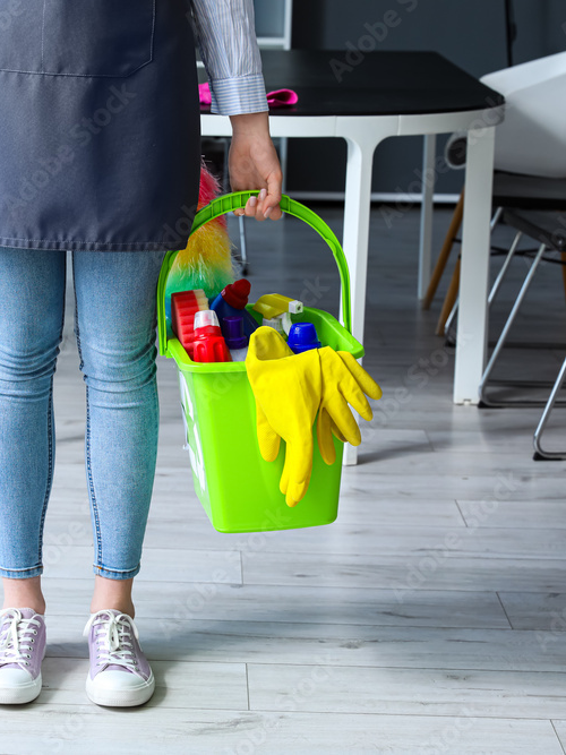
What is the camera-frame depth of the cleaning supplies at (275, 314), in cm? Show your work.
Opposite edges: (260, 296), (300, 313)
Actual size across the view: about 5.9 cm
Size in pixels = sqrt((300 - 260)^2 + (313 - 296)^2) = 43 px
Focal length: about 1130 px
Depth = focal length * actual size / size in pixels = 1130 * 5.9 / 43 = 155.0 cm
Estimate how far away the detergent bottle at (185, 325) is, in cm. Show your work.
Opposite edges: (189, 290), (189, 354)
Actual size across the view: about 8.4 cm
Size in pixels = 354 - 290 = 64 px
Depth = focal length * actual size / size in pixels = 1130 * 8.4 / 64 = 148.3 cm
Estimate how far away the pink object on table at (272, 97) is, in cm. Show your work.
Opposite edges: (198, 95), (297, 97)
Actual size across the view: about 20.1 cm
Size in pixels = sqrt((297 - 198)^2 + (97 - 95)^2) = 99 px
Depth = focal length * actual size / size in pixels = 1130 * 20.1 / 99 = 229.4 cm
